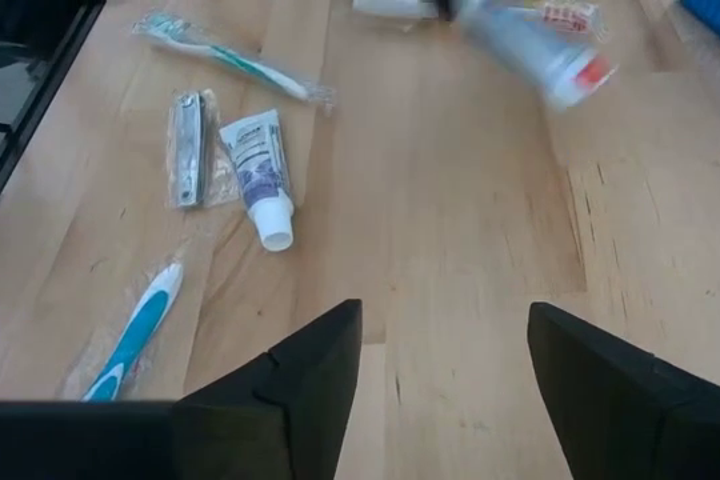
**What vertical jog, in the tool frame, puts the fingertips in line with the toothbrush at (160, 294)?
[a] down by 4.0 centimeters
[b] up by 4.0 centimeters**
[a]

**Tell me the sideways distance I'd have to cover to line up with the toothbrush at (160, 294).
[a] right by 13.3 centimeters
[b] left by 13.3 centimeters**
[b]

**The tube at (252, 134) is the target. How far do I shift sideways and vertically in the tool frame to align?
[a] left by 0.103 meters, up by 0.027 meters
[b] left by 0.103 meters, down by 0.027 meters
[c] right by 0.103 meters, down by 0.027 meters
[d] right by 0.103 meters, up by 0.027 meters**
[a]

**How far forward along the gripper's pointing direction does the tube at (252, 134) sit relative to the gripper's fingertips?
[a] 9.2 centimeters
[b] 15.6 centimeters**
[b]

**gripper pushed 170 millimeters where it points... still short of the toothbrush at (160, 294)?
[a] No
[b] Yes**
[a]

